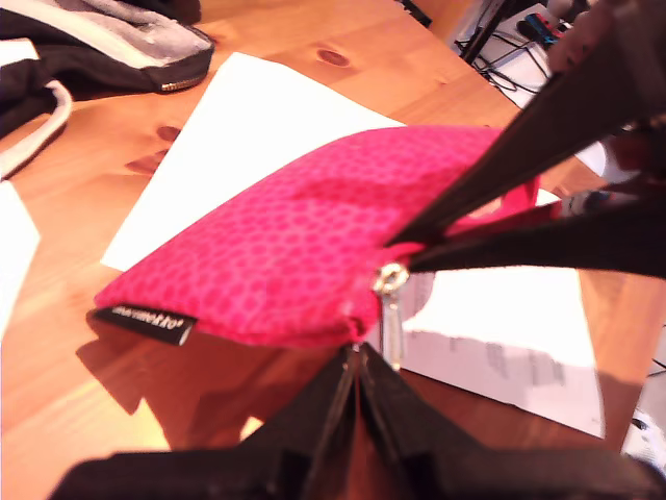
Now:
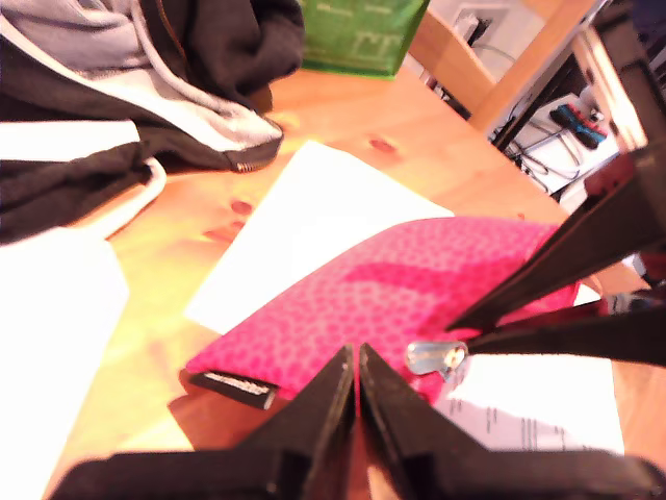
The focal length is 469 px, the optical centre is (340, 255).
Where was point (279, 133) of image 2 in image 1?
[207, 45]
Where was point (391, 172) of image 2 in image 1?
[340, 86]
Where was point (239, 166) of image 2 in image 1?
[164, 85]
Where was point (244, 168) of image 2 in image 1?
[169, 87]
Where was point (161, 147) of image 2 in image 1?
[62, 65]
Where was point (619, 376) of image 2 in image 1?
[588, 287]
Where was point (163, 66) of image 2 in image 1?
out of view
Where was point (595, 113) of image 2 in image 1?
[563, 22]
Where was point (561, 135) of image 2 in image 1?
[528, 48]
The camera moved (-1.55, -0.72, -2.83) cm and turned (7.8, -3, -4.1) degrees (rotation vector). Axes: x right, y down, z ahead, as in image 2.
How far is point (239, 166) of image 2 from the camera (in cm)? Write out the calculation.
Match in image 1: (164, 85)
Lens distortion: small
Without the rotation = (164, 85) rotated by (-7.8, 3, 4.1) degrees = (207, 146)
Parallax in x = 207 - 239 = -32 px
Pixels from centre = 207 - 340 = -133 px
Depth = (focal length * move right - pixels from centre * move ahead) / parallax = (469 * (-1.55) - (-133) * (-2.83)) / (-32) = (-726.95 - 376.39) / (-32) = -1103.34 / (-32) = 34.5 cm
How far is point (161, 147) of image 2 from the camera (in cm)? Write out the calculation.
Match in image 1: (62, 65)
Lens distortion: small
Without the rotation = (62, 65) rotated by (-7.8, 3, 4.1) degrees = (117, 123)
Parallax in x = 117 - 161 = -44 px
Pixels from centre = 117 - 340 = -223 px
Depth = (focal length * move right - pixels from centre * move ahead) / parallax = (469 * (-1.55) - (-223) * (-2.83)) / (-44) = (-726.95 - 631.09) / (-44) = -1358.04 / (-44) = 30.9 cm
